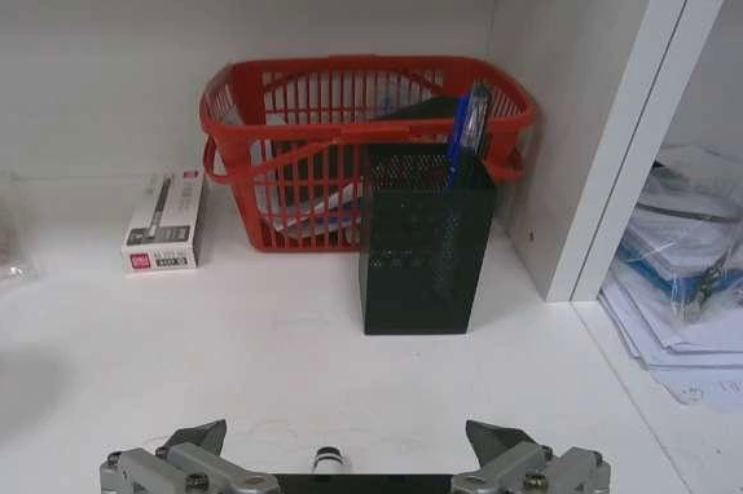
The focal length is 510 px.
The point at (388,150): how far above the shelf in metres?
0.103
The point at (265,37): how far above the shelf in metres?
0.133
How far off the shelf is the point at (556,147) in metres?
0.099
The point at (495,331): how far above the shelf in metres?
0.000
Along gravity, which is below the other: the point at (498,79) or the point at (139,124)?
point at (139,124)
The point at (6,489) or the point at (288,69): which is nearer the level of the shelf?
point at (6,489)
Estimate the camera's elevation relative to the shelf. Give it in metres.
0.243
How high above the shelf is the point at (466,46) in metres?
0.121
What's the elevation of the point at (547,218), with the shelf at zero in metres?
0.051
